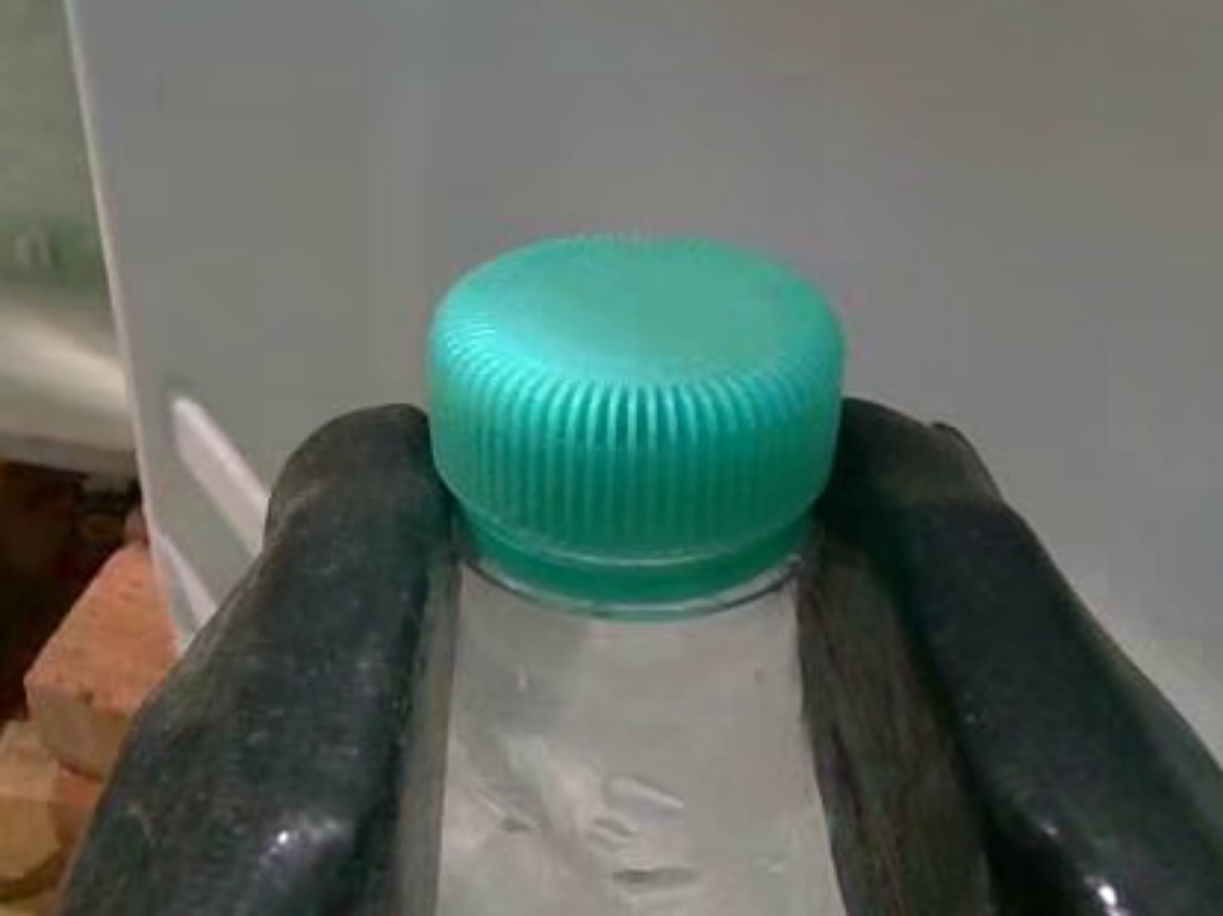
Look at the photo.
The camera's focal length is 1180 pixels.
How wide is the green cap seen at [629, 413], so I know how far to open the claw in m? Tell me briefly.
0.03 metres
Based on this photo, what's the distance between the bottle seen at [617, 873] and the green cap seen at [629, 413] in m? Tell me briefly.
About 0.05 metres, straight-line.
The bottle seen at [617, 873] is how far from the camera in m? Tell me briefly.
0.10 metres from the camera.
